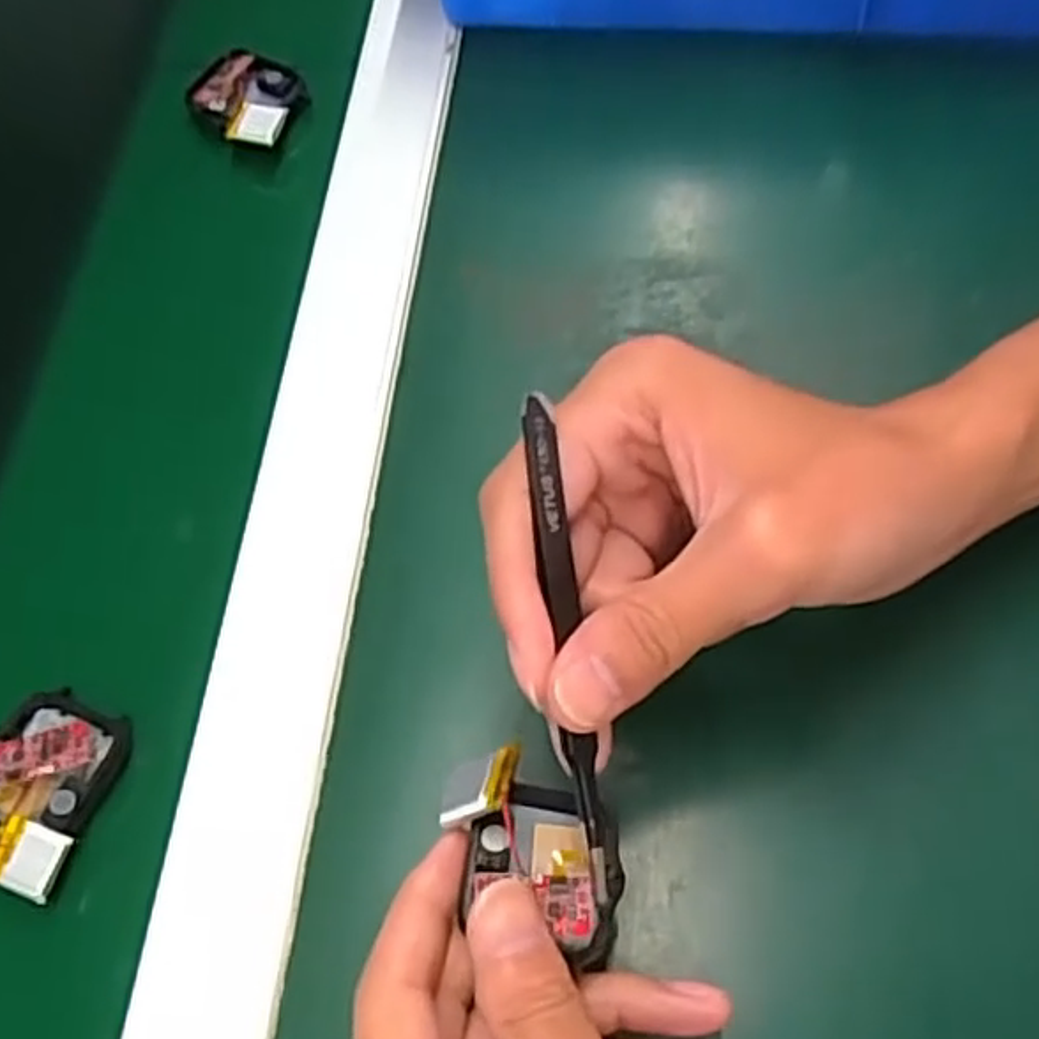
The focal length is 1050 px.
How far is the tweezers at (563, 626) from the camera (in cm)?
24.5
